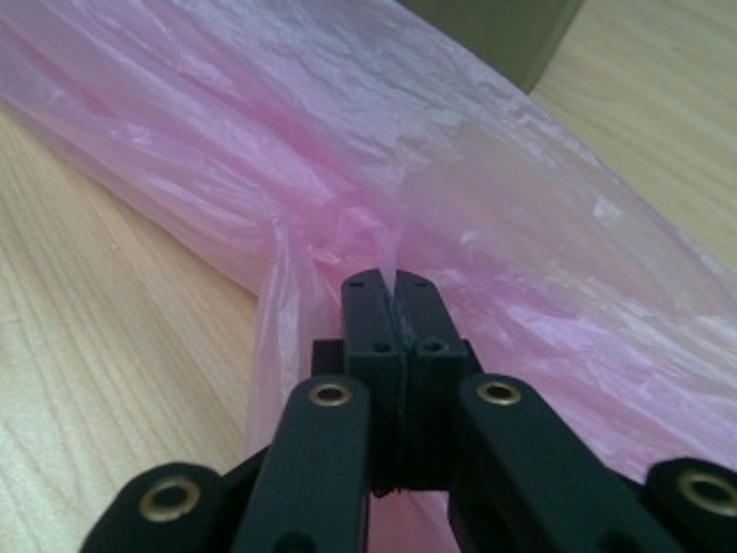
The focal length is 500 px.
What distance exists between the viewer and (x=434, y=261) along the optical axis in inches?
5.67

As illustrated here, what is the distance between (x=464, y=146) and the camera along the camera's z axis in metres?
0.167

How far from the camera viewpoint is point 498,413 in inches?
2.62

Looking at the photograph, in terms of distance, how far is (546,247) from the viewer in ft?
0.516

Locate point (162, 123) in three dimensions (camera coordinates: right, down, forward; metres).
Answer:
(-0.068, -0.051, 0.162)

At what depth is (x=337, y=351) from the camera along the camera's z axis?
0.089 meters

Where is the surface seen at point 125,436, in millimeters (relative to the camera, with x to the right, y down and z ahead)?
(-58, 38, 117)

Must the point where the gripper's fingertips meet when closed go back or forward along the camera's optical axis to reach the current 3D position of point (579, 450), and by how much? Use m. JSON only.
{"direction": "back", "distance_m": 0.053}

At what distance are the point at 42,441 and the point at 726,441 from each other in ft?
0.518

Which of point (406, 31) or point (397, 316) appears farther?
point (406, 31)

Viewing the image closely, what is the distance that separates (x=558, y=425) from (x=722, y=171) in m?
0.180

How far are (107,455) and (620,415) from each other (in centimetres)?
12.1

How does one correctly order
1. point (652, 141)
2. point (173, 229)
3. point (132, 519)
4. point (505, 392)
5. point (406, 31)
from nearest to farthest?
point (132, 519) → point (505, 392) → point (173, 229) → point (406, 31) → point (652, 141)

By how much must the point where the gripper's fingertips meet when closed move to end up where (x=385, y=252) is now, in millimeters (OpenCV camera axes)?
(1, -13, 22)

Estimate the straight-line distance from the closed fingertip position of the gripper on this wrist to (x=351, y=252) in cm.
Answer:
2.9

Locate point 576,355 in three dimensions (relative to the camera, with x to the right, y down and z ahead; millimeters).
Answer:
(54, 21, 132)

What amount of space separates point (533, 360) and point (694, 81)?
0.579 feet

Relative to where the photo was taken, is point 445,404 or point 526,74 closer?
point 445,404

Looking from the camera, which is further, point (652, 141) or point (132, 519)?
point (652, 141)

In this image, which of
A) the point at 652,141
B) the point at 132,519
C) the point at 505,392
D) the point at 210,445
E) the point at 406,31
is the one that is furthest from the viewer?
the point at 652,141

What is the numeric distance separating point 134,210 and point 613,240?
5.90 inches

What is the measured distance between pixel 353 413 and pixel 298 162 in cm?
10.6

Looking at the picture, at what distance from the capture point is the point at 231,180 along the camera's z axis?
0.150 meters

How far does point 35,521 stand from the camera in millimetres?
105

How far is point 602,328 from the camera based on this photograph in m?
0.140

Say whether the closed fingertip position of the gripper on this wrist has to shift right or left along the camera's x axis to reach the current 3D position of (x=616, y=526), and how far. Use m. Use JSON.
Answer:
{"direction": "right", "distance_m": 0.020}

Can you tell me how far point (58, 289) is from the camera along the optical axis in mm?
136
